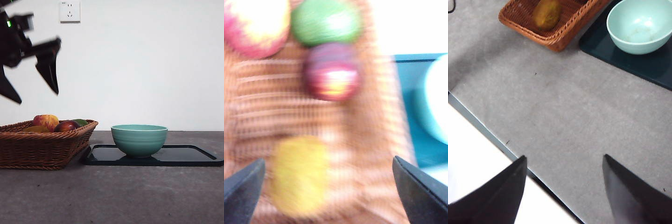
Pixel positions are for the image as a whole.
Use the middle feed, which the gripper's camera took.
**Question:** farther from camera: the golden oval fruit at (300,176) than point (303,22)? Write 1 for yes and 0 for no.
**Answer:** 0

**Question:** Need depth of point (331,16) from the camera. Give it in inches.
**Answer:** roughly 8.5 in

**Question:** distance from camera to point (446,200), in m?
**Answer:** roughly 0.078 m

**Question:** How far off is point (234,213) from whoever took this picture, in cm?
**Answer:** roughly 9.0 cm

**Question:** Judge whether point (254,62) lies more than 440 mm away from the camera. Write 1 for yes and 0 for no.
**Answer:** 0

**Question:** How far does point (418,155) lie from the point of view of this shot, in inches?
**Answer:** roughly 10.5 in

